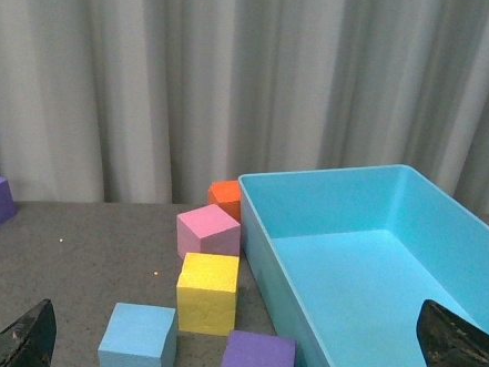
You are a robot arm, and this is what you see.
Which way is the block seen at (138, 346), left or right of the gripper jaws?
For the block seen at (138, 346), it's left.
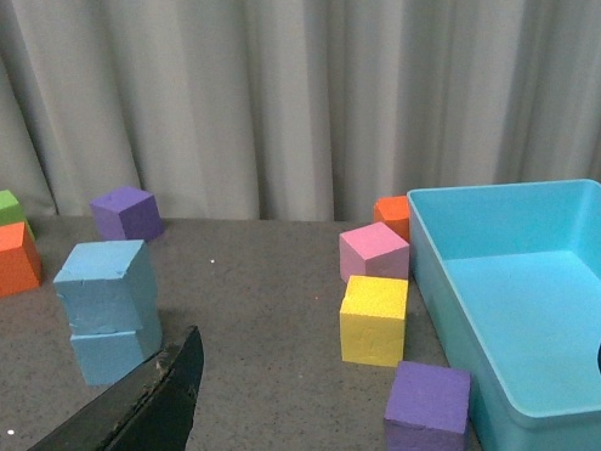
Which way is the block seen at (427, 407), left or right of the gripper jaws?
For the block seen at (427, 407), it's right.
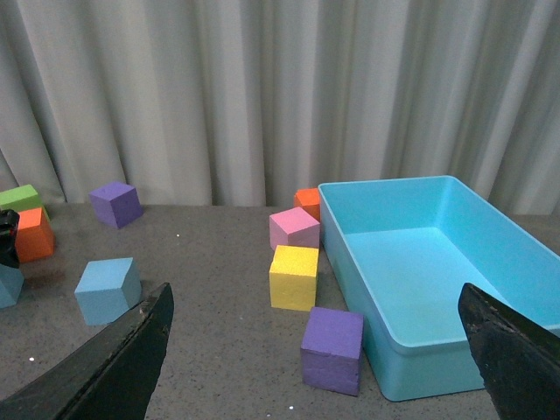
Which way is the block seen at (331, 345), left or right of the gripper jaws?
For the block seen at (331, 345), it's right.
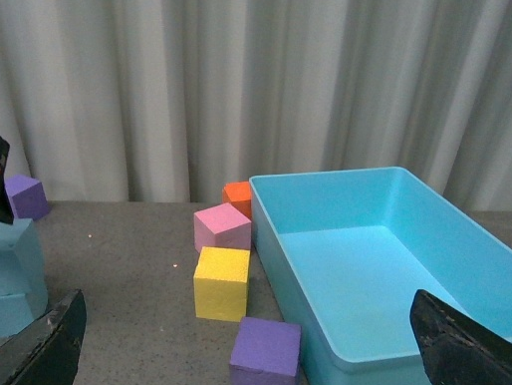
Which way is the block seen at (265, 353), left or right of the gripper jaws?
For the block seen at (265, 353), it's right.
